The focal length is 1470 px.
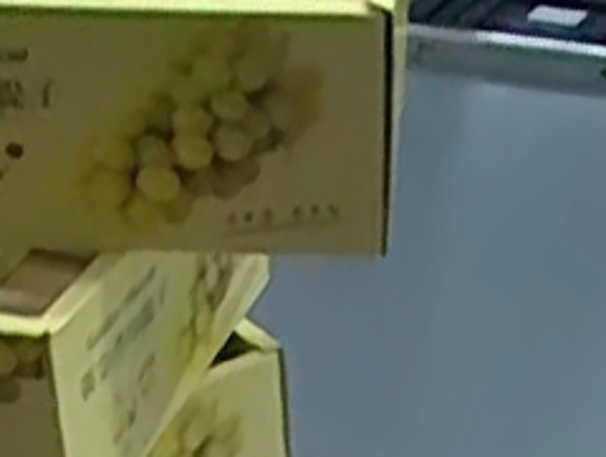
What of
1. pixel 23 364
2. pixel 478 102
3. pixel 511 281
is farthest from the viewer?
pixel 511 281

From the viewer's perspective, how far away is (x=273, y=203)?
0.597 m

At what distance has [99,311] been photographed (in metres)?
0.598

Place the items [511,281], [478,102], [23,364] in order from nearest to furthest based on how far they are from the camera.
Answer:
1. [23,364]
2. [478,102]
3. [511,281]

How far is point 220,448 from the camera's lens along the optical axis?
2.437 feet

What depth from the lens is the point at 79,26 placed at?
0.562 m

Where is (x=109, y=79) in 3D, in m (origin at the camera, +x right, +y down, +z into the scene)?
(-0.074, -0.057, 0.574)

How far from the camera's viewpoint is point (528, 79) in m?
1.445

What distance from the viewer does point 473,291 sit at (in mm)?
1772

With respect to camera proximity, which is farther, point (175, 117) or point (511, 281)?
point (511, 281)

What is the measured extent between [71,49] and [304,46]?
88 millimetres

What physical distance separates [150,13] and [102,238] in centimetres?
10.5

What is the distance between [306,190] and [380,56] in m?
0.068

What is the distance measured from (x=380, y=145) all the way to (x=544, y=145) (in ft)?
3.123

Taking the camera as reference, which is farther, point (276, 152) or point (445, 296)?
point (445, 296)

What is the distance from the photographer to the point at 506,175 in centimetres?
159.2

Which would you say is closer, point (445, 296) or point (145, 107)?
point (145, 107)

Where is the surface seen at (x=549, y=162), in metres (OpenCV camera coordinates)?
(0.257, -0.069, 1.522)

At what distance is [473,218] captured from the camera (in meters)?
1.678

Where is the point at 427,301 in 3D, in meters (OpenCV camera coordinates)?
(0.156, 0.092, 1.831)

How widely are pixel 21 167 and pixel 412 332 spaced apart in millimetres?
1315

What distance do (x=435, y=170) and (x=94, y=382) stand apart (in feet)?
3.599

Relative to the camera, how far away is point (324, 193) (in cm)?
59.5
